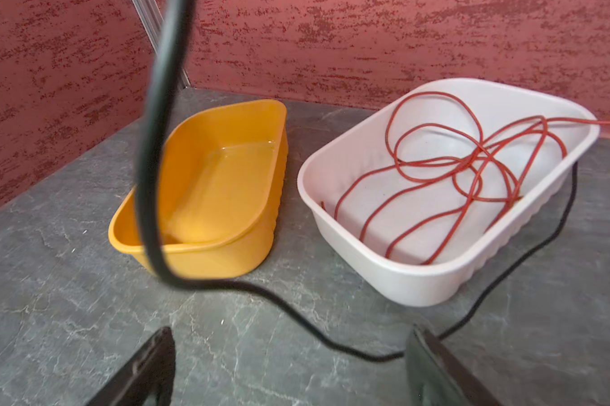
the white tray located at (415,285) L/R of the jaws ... Right
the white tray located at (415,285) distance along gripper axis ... 0.09 meters
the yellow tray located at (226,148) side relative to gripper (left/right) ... Left
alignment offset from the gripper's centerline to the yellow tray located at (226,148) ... Left: 0.09 meters; down: 0.10 meters
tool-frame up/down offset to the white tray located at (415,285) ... Down: 0.07 meters
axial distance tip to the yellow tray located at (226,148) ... 0.38 meters
